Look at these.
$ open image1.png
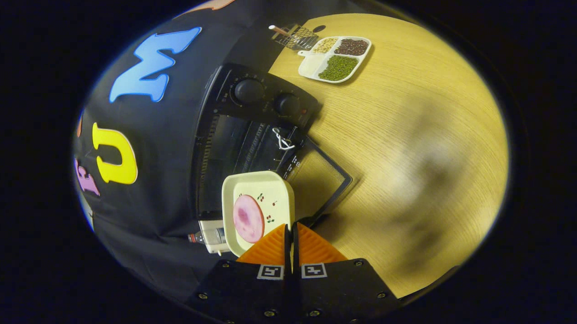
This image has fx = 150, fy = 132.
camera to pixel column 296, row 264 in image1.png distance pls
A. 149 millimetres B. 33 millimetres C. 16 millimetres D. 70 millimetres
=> D. 70 millimetres
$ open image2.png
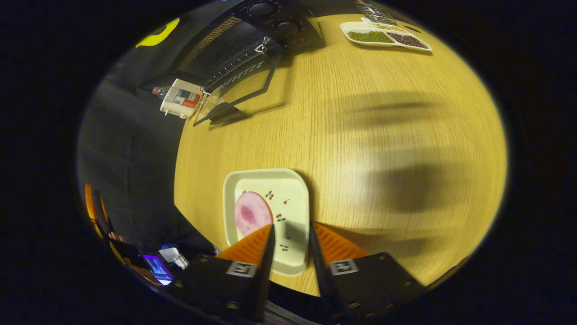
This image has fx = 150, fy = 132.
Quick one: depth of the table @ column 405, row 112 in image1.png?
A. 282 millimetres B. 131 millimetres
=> B. 131 millimetres
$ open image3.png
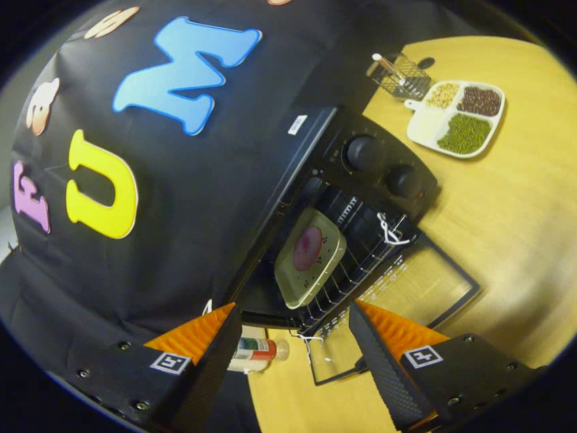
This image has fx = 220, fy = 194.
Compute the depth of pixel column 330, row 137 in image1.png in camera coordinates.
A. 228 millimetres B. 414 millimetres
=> A. 228 millimetres
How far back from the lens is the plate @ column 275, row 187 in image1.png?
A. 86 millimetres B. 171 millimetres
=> B. 171 millimetres
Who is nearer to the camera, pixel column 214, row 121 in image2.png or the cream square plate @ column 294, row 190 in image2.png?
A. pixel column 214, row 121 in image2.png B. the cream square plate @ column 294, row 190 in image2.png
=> B. the cream square plate @ column 294, row 190 in image2.png
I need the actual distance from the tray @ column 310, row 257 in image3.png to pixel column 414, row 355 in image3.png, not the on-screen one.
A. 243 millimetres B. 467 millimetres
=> A. 243 millimetres
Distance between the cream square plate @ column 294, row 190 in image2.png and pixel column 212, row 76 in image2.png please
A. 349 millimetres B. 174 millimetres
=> A. 349 millimetres
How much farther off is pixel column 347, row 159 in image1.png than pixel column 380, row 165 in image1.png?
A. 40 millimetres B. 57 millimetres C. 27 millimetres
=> A. 40 millimetres
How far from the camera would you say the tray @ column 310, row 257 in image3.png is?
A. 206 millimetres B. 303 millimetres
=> B. 303 millimetres
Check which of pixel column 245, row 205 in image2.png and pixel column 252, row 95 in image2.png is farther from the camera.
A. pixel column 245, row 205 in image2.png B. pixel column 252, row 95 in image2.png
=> A. pixel column 245, row 205 in image2.png
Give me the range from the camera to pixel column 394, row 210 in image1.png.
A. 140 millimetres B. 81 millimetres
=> A. 140 millimetres
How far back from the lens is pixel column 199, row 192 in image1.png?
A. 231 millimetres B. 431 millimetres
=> A. 231 millimetres
